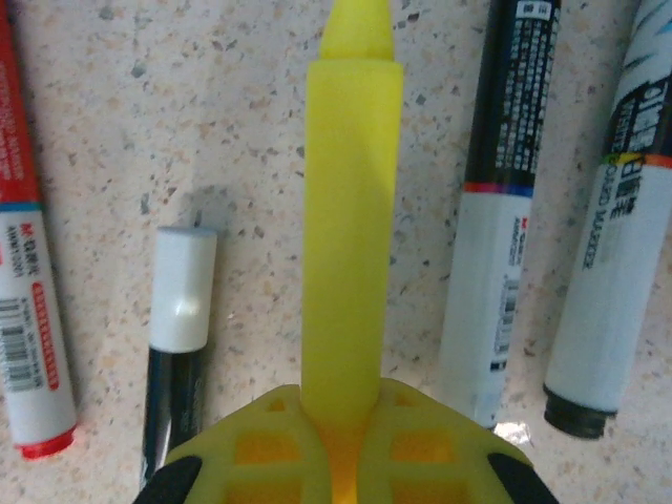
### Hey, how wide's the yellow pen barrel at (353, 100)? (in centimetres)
1.4 centimetres

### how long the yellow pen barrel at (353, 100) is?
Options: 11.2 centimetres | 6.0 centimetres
6.0 centimetres

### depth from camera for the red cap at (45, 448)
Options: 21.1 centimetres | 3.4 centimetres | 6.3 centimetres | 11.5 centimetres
11.5 centimetres

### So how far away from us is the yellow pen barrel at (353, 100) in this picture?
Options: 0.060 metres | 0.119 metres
0.060 metres

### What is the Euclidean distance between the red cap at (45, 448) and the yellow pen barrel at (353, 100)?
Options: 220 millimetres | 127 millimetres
127 millimetres

